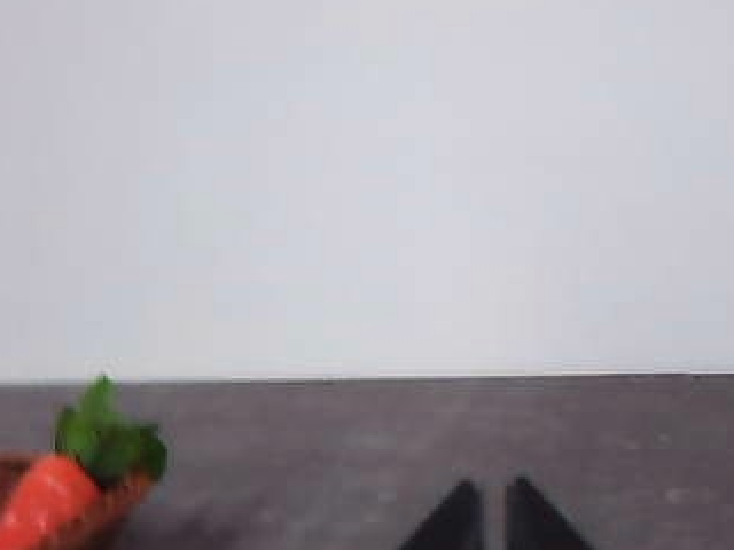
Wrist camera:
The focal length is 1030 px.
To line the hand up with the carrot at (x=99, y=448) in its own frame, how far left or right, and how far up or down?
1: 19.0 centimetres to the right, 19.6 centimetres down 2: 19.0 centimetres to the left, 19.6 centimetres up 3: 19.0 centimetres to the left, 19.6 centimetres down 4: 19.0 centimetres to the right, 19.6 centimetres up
3

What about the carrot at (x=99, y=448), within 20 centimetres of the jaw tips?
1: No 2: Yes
1

